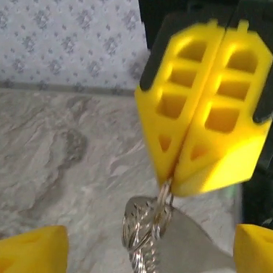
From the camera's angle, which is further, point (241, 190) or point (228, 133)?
point (241, 190)

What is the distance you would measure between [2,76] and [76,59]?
269 mm

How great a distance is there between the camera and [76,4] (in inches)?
26.08

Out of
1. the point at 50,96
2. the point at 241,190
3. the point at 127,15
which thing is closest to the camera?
the point at 241,190

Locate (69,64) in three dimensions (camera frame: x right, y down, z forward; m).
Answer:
(-0.182, -0.194, 0.776)

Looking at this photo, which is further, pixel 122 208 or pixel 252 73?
pixel 122 208

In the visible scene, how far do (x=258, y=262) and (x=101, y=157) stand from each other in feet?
1.594

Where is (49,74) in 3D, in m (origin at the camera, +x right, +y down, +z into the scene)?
(-0.249, -0.175, 0.815)

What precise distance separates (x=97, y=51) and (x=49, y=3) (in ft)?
0.510

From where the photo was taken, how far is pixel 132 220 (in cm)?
10.5

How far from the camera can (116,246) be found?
407 mm

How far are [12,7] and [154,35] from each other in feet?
2.276

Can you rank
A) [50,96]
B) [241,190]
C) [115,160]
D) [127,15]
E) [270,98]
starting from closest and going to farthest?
[270,98] < [241,190] < [115,160] < [127,15] < [50,96]

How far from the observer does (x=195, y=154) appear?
9.7 centimetres

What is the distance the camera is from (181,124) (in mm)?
99

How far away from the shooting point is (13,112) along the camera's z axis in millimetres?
695

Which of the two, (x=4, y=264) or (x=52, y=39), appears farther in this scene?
(x=52, y=39)

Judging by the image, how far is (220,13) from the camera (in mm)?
111

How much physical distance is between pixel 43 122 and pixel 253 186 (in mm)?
464

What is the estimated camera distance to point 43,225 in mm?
445

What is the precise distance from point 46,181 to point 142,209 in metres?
0.444

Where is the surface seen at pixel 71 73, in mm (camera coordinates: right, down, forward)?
(-180, -175, 794)

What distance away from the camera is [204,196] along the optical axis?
458mm
